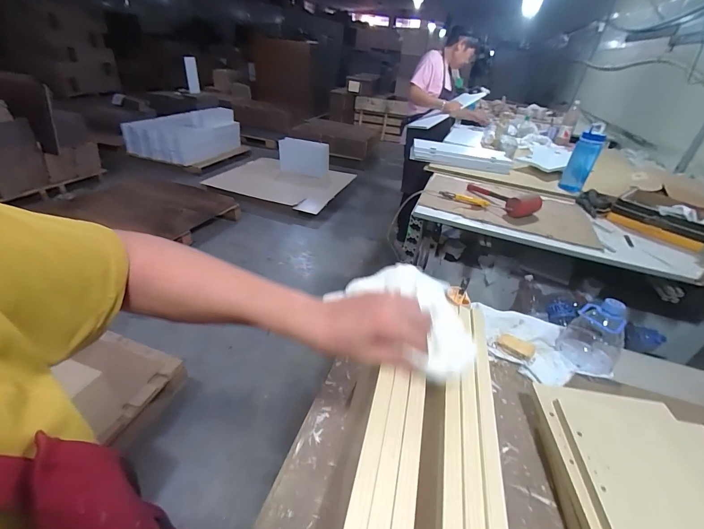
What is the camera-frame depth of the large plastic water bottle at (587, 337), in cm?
61.2
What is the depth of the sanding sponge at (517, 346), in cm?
61.7
